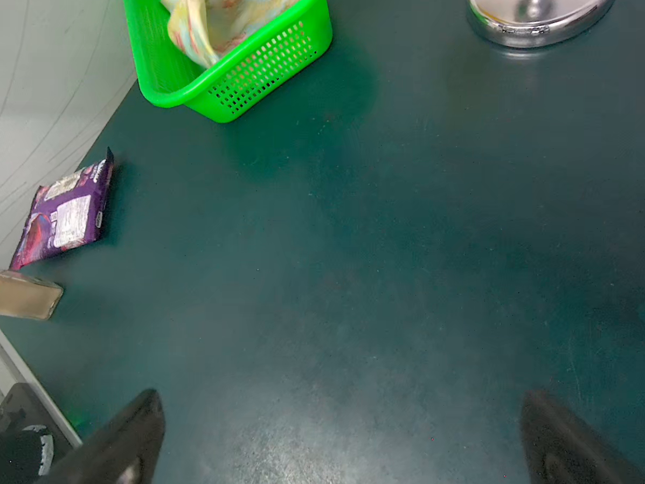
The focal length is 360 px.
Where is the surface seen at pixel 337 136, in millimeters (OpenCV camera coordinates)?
(18, -118, 422)

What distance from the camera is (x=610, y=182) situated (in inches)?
11.72

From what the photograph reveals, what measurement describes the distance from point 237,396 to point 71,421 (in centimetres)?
21.7

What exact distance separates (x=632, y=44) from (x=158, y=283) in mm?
557

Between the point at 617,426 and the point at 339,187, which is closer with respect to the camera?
the point at 617,426

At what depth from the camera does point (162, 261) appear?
462mm

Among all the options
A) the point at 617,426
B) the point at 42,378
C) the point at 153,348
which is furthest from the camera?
the point at 42,378

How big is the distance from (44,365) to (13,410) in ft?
0.168

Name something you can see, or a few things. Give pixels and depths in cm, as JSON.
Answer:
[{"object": "small bottle", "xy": [3, 289], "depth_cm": 44.7}]

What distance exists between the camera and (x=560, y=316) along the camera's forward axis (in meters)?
0.283

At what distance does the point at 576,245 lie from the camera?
29.3cm

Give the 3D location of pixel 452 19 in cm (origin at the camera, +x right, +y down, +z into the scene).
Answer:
(15.8, -25.3, 41.7)

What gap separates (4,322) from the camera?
0.538 m

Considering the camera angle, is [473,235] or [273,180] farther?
[273,180]

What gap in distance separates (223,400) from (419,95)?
363 millimetres

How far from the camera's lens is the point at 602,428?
0.255 m

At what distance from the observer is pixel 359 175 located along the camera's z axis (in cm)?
39.4

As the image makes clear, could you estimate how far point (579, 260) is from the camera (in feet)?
0.951
